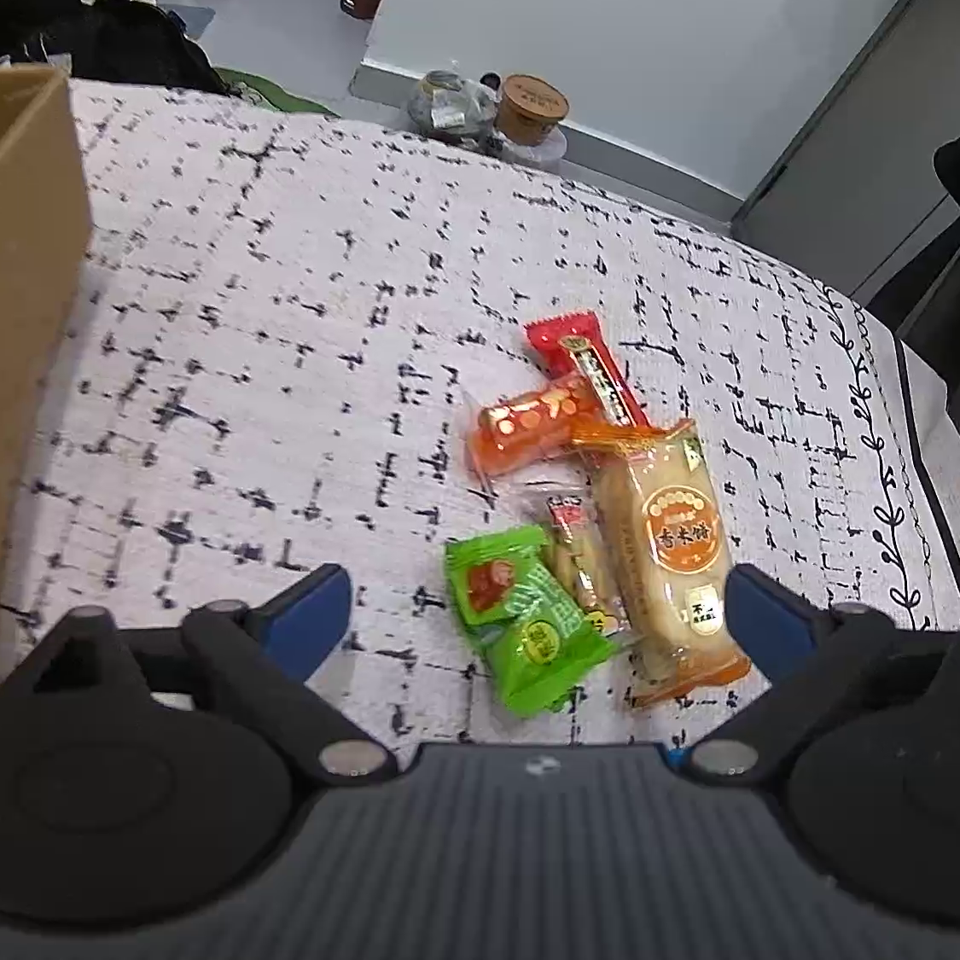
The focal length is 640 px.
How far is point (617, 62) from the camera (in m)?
1.149
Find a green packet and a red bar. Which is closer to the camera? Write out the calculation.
Green packet: at (525, 619), depth: about 18.5 cm
Red bar: at (590, 371), depth: about 25.9 cm
Comparison: 18.5 < 25.9
Answer: green packet
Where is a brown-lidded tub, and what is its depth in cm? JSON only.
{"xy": [534, 103], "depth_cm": 108.7}
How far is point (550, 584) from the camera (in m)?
0.196
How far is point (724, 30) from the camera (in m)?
1.066
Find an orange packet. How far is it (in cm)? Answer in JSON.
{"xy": [525, 427], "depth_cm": 22.1}
